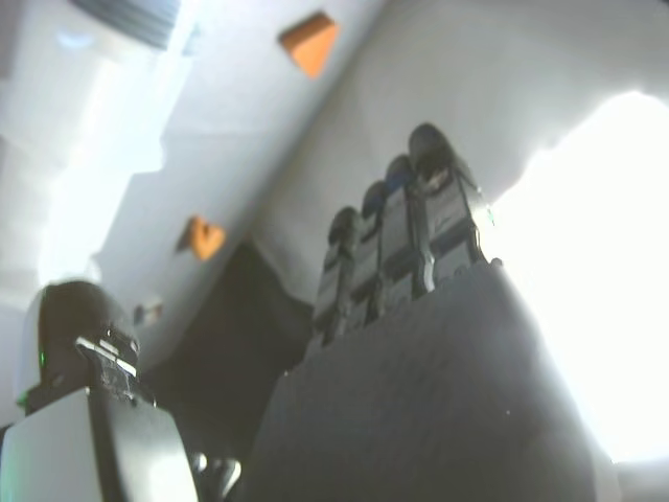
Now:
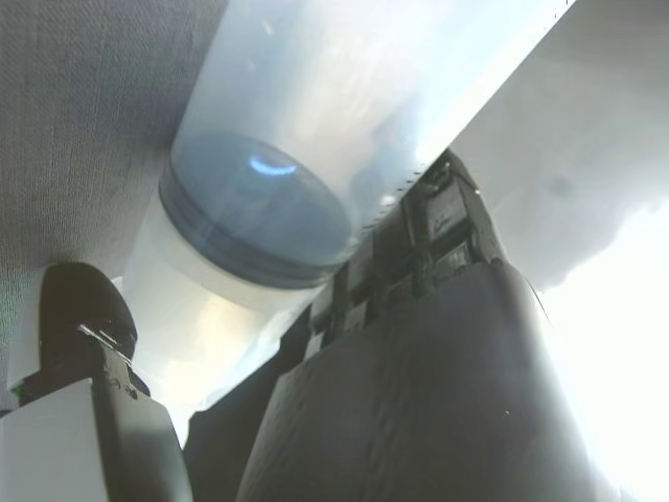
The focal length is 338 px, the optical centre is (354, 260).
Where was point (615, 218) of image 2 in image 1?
[519, 152]
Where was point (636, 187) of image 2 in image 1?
[535, 122]
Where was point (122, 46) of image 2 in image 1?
out of view
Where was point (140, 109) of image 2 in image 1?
out of view
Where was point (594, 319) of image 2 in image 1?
[509, 252]
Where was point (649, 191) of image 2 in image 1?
[546, 126]
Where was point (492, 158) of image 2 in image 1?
[412, 96]
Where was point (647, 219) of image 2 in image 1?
[546, 151]
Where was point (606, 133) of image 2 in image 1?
[507, 72]
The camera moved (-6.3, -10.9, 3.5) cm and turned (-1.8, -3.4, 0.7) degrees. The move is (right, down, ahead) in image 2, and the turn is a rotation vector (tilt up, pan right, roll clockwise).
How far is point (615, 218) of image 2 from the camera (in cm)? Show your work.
In image 1: (519, 152)
Lens distortion: small
With the camera's turn undone = (519, 152) rotated by (1.8, 3.4, -0.7) degrees = (545, 134)
Disparity in y = 134 - 218 = -84 px
Pixels from centre = 134 - 260 = -126 px
Depth = (focal length * move down - pixels from centre * move ahead) / disparity = (338 * (-10.9) - (-126) * 3.5) / (-84) = (-3684.2 - (-441)) / (-84) = -3243.2 / (-84) = 38.6 cm
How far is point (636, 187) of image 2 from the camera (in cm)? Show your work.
In image 1: (535, 122)
Lens distortion: small
With the camera's turn undone = (535, 122) rotated by (1.8, 3.4, -0.7) degrees = (563, 102)
Disparity in y = 102 - 187 = -85 px
Pixels from centre = 102 - 260 = -158 px
Depth = (focal length * move down - pixels from centre * move ahead) / disparity = (338 * (-10.9) - (-158) * 3.5) / (-85) = (-3684.2 - (-553)) / (-85) = -3131.2 / (-85) = 36.8 cm
